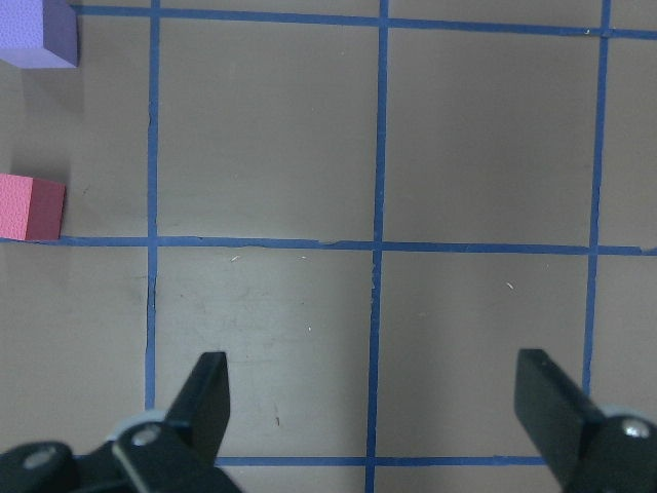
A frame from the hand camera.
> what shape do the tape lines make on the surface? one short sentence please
they cross to make a grid of squarish boxes.
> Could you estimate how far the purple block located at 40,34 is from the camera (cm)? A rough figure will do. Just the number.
44
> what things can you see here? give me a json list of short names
["purple block", "pinkish-red block", "blue tape lines", "grey surface", "black gripper fingers"]
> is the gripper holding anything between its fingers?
no, it's empty
